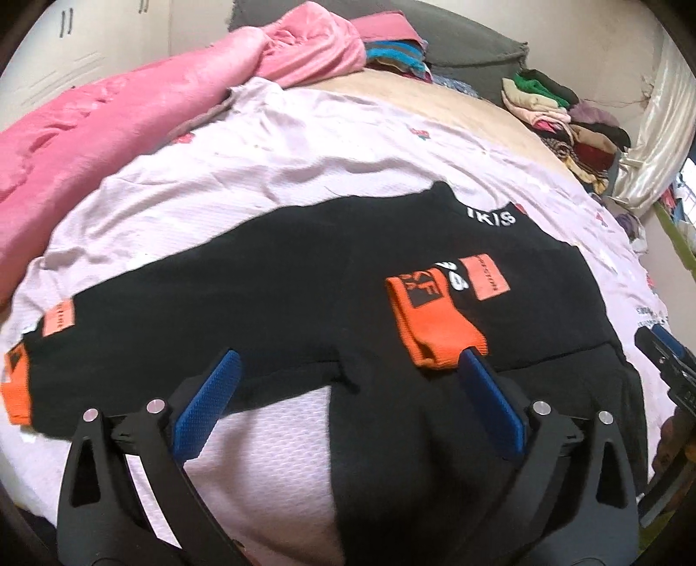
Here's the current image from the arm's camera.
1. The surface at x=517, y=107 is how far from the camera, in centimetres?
123.2 cm
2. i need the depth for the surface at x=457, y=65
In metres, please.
1.294 m
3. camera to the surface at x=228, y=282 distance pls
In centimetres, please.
18.3 cm
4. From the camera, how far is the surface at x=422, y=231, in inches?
9.8 in
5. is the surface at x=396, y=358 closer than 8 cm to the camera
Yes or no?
no
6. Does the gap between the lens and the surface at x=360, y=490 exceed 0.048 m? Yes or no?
yes
